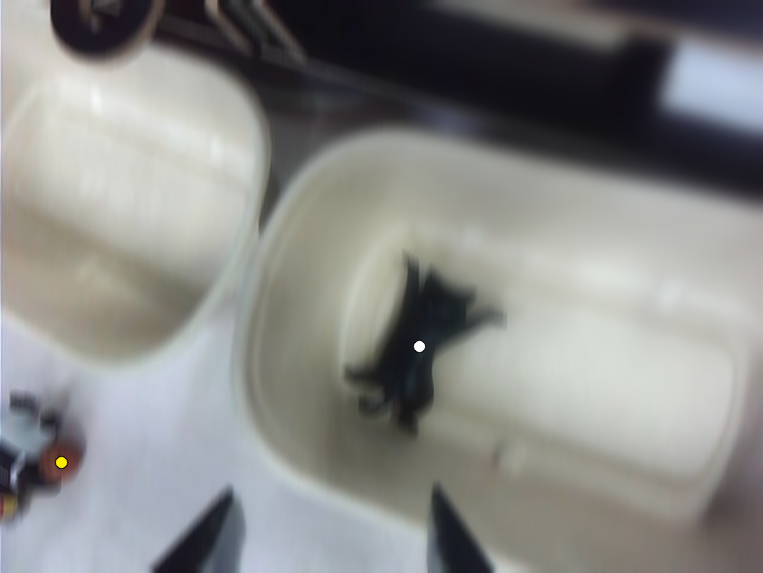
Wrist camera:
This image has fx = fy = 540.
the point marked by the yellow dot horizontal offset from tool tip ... 0.130 m to the left.
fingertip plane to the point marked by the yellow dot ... 0.090 m.
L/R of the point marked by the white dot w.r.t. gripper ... Right.
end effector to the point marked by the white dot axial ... 0.090 m.
